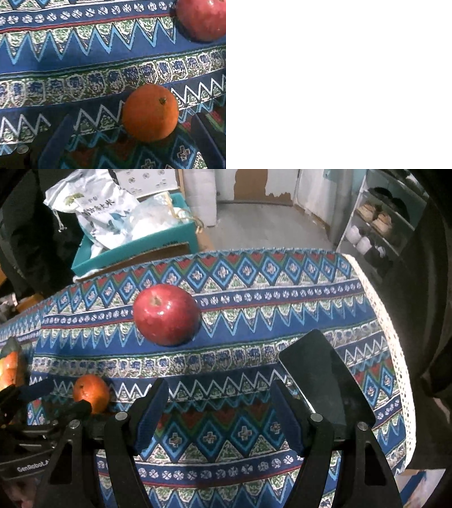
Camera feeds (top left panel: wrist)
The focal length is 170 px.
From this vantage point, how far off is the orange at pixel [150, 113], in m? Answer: 0.12
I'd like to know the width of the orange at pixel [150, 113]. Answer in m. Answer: 0.04
